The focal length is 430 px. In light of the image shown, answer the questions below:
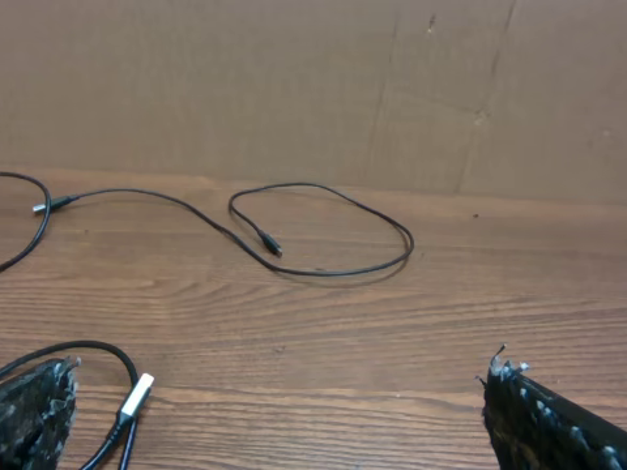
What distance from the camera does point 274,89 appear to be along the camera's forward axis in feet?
1.851

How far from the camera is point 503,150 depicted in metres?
0.642

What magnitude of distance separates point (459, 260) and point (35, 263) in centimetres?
43.8

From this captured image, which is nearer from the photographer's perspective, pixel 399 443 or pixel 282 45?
pixel 399 443

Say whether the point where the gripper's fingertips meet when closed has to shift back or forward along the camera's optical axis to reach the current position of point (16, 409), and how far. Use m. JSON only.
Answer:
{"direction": "back", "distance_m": 0.023}

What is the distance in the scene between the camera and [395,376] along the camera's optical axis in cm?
32.5

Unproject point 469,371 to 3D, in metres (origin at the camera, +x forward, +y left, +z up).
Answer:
(0.340, -0.122, -0.107)

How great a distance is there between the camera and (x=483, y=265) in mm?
485

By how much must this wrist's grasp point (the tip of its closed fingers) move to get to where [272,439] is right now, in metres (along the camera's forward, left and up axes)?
(0.172, 0.019, -0.096)

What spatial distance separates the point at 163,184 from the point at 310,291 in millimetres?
285

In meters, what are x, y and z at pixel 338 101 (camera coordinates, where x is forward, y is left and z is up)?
(0.581, -0.034, 0.182)

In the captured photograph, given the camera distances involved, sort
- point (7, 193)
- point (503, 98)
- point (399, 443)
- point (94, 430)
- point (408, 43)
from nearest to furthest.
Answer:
1. point (94, 430)
2. point (399, 443)
3. point (7, 193)
4. point (408, 43)
5. point (503, 98)

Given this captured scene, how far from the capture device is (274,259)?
443 mm

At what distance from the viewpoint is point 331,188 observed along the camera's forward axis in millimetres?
623

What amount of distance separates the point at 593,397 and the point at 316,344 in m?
0.214

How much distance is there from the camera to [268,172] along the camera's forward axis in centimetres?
61.8

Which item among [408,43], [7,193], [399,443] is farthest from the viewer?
[408,43]

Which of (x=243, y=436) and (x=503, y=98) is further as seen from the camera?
(x=503, y=98)

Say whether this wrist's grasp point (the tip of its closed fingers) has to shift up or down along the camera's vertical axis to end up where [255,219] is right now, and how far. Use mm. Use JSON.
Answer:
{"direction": "up", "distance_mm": 52}

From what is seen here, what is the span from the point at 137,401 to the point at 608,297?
46.6 centimetres

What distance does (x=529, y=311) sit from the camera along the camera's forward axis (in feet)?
1.378

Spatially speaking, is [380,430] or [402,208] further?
[402,208]

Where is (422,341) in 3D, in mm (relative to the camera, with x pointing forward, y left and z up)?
(365, -91, -90)

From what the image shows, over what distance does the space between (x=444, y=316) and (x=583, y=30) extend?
0.448m

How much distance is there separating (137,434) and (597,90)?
69.8 cm

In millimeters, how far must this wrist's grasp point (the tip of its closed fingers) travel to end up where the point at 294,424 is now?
204

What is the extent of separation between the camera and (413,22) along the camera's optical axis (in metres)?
0.544
